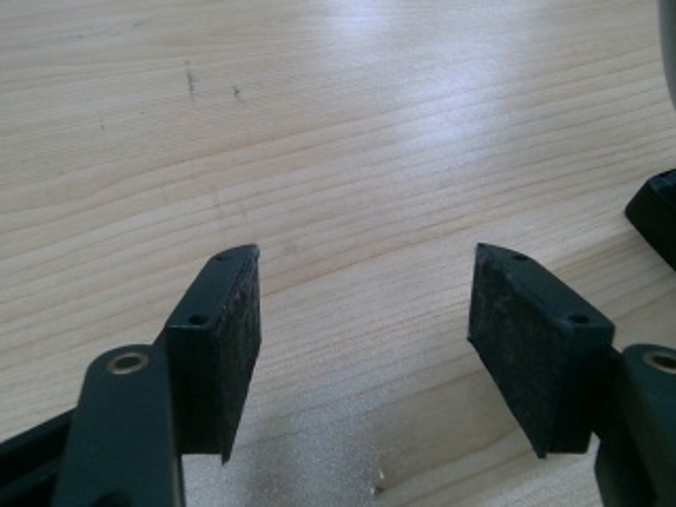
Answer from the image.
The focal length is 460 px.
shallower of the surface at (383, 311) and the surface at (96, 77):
the surface at (383, 311)
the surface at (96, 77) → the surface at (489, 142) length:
8 inches
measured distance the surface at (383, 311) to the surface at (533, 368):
3 inches
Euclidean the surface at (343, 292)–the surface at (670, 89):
4 inches
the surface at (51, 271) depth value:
6 inches
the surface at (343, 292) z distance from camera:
6 inches
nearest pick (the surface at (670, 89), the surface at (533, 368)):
the surface at (533, 368)
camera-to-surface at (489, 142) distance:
8 inches
